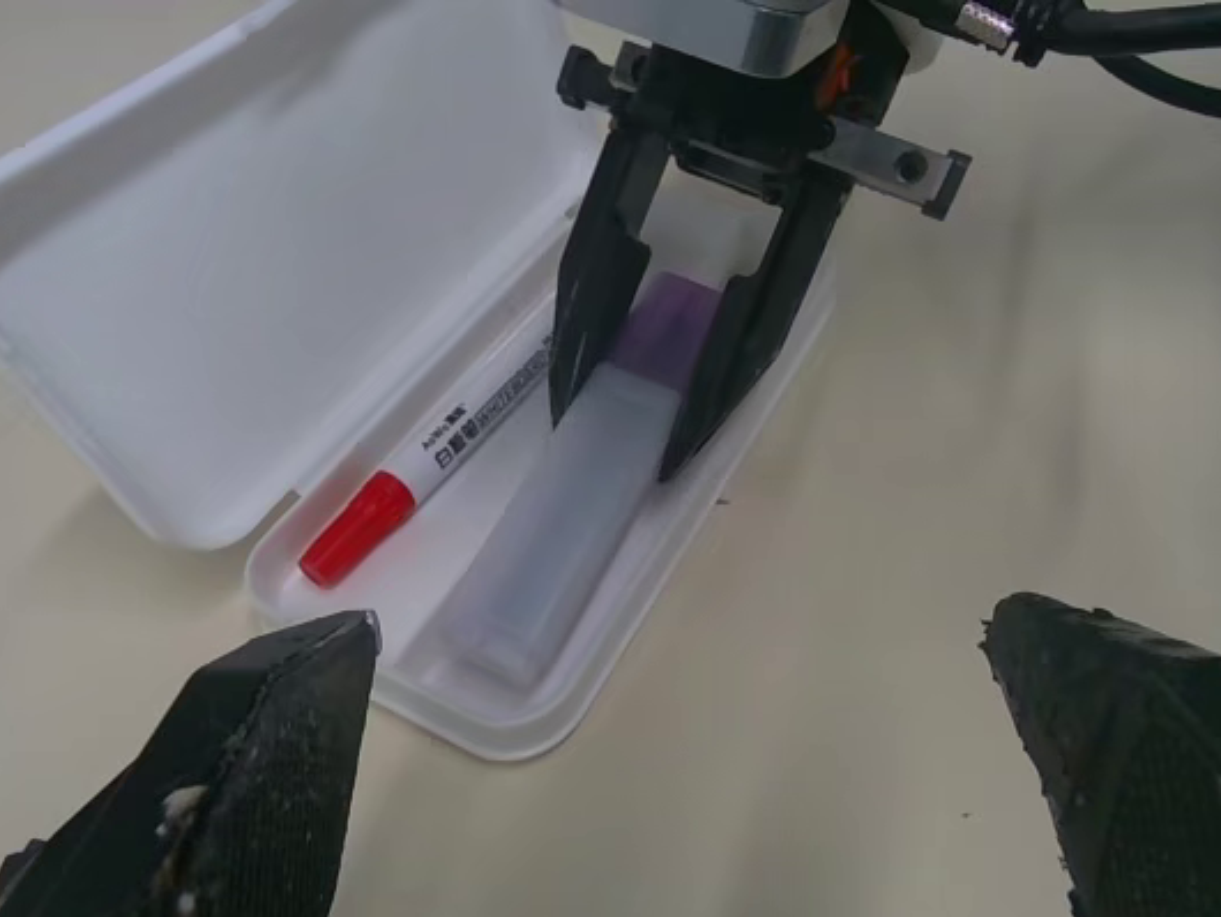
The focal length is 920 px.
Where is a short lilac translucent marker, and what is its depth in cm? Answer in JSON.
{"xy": [510, 616], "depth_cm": 21.6}
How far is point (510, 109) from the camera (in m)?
0.278
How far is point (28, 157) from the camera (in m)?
0.172
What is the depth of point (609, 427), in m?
0.238
